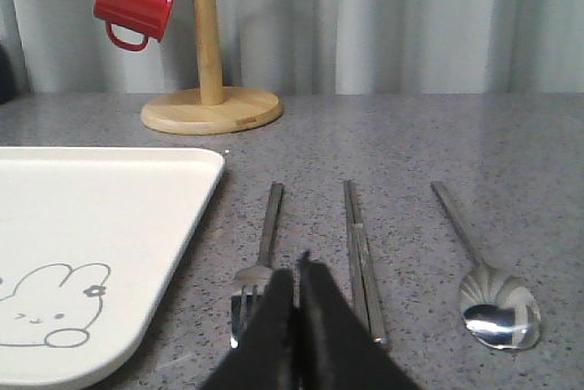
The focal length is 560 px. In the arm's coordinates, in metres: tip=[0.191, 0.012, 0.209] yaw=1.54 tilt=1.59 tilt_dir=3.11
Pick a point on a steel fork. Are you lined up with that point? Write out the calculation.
Steel fork: at (266, 236)
Going straight down, the gripper lands: below the image
Gap right in the image ≈ -0.024 m
Gap up in the image ≈ 0.210 m
Image right, in the arm's axes = (cos(yaw), sin(yaw)) = (cos(1.54), sin(1.54)) = (0.031, 1.000)
Image up, in the arm's axes = (-sin(yaw), cos(yaw)) = (-1.000, 0.031)
Move = gap right * image right + gap up * image up = -0.024 * (0.031, 1.000) + 0.210 * (-1.000, 0.031) = (-0.211, -0.017) m
New position = tip + move = (0.191, 0.012) + (-0.211, -0.017) = (-0.020, -0.005) m
Length of the move = sqrt((-0.211)^2 + (-0.017)^2) = 0.212 m
Lined up (within 0.02 m)? 0.212 >= 0.02, so no
